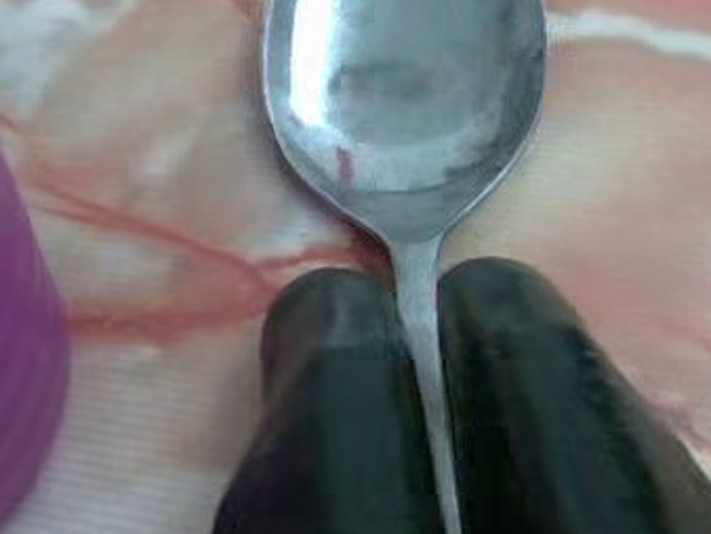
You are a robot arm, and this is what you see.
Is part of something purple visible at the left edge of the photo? Yes
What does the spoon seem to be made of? Shiny metal
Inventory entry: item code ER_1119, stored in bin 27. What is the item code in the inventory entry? The item code is ER_1119.
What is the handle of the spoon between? Two dark gripper fingers
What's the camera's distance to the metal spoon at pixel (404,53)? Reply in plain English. Around 5.1 inches.
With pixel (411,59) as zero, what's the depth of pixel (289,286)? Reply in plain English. Looks like -0.8 inches.
